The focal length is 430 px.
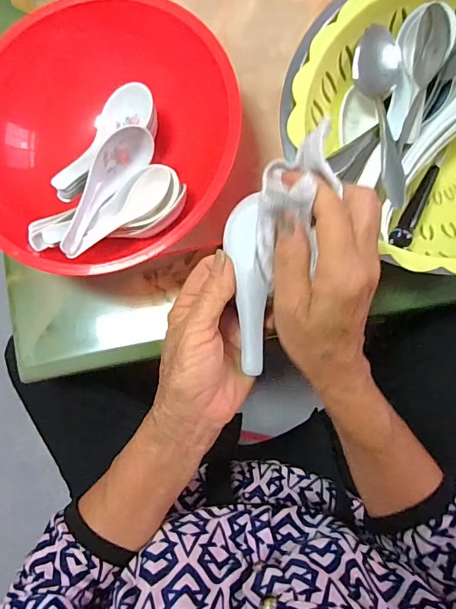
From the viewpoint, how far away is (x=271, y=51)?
46.1 centimetres

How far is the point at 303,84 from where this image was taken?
37.6 centimetres

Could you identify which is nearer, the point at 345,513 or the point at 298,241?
the point at 298,241

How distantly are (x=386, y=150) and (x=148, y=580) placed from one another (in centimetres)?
37.2

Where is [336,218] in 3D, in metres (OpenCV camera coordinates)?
(0.060, -0.046, 0.249)

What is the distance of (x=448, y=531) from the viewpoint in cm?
29.6

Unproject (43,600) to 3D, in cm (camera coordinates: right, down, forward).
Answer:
(-12.3, 19.9, 26.3)

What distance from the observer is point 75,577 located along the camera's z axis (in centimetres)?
28.4

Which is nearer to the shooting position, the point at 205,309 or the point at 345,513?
the point at 205,309

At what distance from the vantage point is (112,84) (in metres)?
0.41

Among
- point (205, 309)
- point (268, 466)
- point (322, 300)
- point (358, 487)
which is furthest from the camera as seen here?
point (268, 466)

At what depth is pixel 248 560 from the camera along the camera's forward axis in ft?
0.96

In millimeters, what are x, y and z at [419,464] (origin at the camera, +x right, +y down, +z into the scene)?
(134, 114, 302)

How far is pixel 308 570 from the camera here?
10.58 inches

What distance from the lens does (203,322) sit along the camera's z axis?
273 millimetres

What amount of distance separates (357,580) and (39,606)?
8.20 inches

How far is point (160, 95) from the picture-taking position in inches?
16.20

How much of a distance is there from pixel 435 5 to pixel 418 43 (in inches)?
1.04

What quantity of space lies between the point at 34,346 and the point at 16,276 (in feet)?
0.25

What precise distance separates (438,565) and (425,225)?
0.28 meters

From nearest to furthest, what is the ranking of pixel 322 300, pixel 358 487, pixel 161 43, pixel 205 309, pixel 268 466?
pixel 322 300 < pixel 205 309 < pixel 358 487 < pixel 161 43 < pixel 268 466

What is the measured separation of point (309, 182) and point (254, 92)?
0.806 ft

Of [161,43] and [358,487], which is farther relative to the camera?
[161,43]
